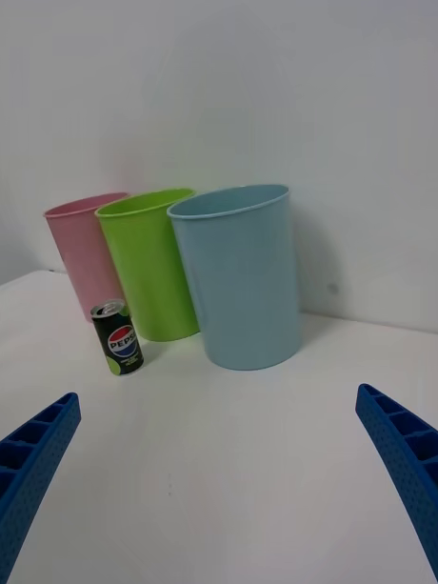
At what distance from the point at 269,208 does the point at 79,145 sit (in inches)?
21.69

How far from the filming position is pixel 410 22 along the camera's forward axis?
1.303 ft

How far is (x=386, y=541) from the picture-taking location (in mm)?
286

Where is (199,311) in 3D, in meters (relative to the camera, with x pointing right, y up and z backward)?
(-0.027, -0.026, -0.516)

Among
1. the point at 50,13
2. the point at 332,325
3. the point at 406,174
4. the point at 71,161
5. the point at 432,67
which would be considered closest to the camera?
the point at 432,67

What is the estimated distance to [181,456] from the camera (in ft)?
1.306

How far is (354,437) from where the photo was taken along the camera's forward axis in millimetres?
381

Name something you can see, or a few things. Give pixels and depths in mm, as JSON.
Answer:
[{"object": "lime green bin", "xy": [152, 261], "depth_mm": 565}, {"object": "light blue bin", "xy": [241, 273], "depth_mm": 453}, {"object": "pink bin", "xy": [83, 253], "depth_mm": 665}, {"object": "small dark aluminum can", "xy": [119, 338], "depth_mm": 530}]

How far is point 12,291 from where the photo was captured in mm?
1027

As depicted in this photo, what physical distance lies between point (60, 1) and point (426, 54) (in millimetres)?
627

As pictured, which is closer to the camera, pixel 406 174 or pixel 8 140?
pixel 406 174

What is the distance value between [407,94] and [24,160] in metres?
0.884

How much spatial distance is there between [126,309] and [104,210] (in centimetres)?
19.5

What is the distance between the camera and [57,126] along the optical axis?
2.646ft

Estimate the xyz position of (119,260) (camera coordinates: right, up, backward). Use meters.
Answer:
(-0.156, 0.049, -0.586)

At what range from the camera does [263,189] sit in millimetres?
537

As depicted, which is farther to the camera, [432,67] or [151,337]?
[151,337]

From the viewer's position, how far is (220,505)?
0.339 meters
